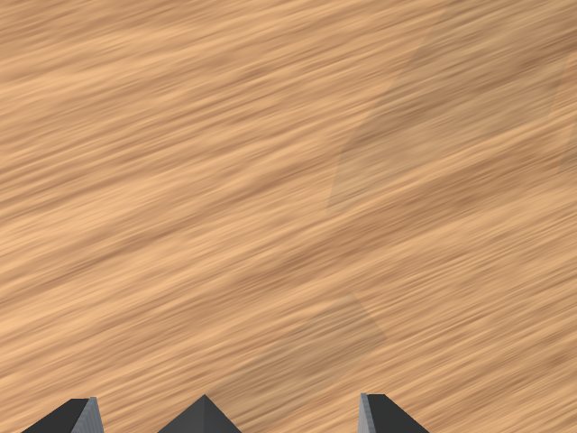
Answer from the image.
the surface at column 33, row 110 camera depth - 138 millimeters
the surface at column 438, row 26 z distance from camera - 157 millimeters
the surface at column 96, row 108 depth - 141 millimeters
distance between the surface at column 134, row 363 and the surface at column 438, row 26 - 166 millimeters
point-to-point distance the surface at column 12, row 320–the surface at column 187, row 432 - 71 millimeters
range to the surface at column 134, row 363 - 156 millimeters
